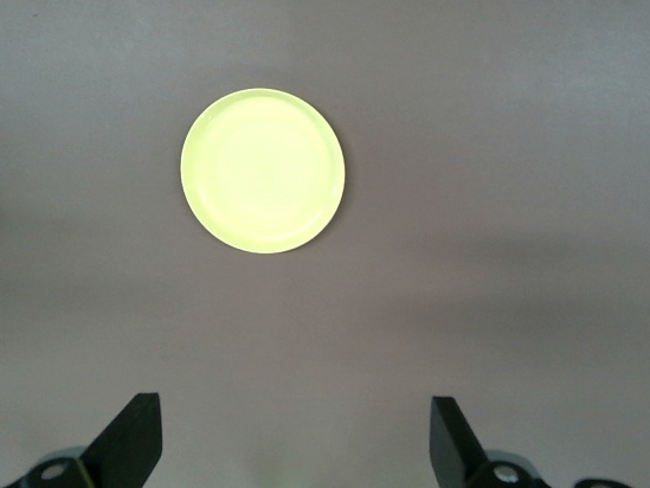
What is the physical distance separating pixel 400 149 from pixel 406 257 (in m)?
0.129

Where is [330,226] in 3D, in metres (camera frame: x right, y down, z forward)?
(0.007, -0.021, 0.549)

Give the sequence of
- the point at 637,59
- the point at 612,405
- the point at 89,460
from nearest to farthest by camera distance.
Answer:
the point at 89,460, the point at 637,59, the point at 612,405

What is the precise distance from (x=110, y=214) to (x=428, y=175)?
38.1cm

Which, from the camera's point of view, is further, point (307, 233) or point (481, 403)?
point (481, 403)

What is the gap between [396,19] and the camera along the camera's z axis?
0.492 meters

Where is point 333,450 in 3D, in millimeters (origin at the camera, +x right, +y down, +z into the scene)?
(11, 280, 621)

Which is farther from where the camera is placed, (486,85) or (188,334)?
(188,334)

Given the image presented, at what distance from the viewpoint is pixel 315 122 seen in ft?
1.677

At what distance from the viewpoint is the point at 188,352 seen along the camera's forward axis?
1.946ft

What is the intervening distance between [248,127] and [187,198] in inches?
4.23

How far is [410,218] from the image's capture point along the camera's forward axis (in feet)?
1.781

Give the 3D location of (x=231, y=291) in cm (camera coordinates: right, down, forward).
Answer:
(-11.6, 5.9, 57.2)

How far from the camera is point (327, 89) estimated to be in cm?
51.2

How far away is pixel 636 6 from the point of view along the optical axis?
481 millimetres

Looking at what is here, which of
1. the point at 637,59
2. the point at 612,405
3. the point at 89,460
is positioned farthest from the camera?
the point at 612,405

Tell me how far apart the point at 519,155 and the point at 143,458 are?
503 millimetres

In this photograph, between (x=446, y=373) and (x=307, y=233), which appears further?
(x=446, y=373)

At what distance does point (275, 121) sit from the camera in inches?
20.34

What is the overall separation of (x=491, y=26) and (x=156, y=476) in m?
0.713

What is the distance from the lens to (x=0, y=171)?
545 millimetres

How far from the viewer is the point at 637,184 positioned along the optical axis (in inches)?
20.66

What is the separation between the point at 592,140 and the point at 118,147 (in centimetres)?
54.6
